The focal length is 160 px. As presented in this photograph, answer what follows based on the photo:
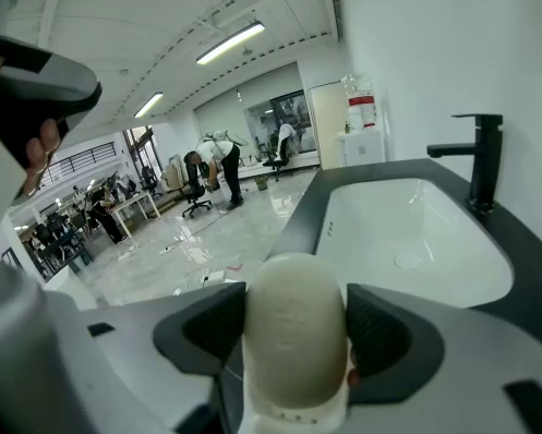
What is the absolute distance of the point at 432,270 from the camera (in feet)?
0.779

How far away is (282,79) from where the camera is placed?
2.935 metres

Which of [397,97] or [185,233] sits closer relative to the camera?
[397,97]

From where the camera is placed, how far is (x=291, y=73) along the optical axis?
280.3 cm

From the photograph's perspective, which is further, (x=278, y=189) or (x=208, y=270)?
(x=278, y=189)

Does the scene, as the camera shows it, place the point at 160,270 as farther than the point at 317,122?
No

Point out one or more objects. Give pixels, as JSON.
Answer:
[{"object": "black tap", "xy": [479, 165]}]

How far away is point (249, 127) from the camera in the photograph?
12.492 feet

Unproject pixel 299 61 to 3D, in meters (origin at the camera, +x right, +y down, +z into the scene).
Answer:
(0.447, -3.109, 2.455)

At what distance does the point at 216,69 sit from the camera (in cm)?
271.4

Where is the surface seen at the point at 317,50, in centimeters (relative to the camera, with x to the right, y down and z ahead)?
(77.9, -323.7, 220.6)

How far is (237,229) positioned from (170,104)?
434.0 centimetres

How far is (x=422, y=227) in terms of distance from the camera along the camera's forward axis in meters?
0.321

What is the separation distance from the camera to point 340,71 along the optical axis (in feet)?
7.166

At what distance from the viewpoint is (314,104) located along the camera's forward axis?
2.581m

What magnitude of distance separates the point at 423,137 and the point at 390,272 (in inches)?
22.52

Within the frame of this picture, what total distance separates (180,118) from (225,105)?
154.7cm

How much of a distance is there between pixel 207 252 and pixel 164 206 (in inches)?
126.30
